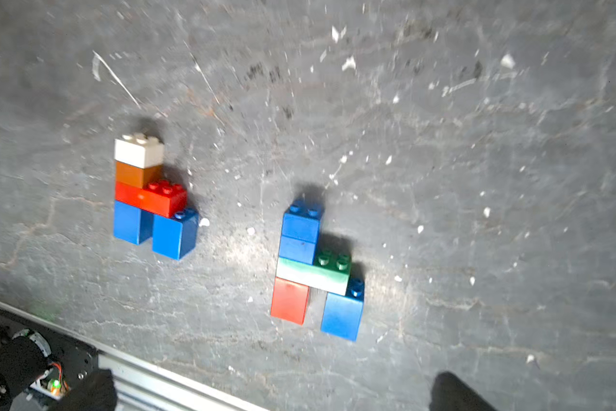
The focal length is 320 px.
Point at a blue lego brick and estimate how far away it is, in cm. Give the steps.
Location: (173, 230)
Edge pixels: (174, 258), (176, 212)
Apparent size = sqrt((176 - 174)**2 + (258 - 212)**2) = 46 px
Actual size ~ 4.3 cm
Distance from the camera = focal length * actual size / apparent size = 320 * 4.3 / 46 = 29.9 cm
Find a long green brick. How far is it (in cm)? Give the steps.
Location: (324, 276)
Edge pixels: (280, 257), (348, 276)
Apparent size = sqrt((348 - 280)**2 + (276 - 257)**2) = 71 px
Actual size ~ 6.1 cm
Distance from the camera = focal length * actual size / apparent size = 320 * 6.1 / 71 = 27.5 cm
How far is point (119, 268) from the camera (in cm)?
38.9
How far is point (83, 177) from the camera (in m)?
0.37
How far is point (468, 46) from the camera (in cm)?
23.7
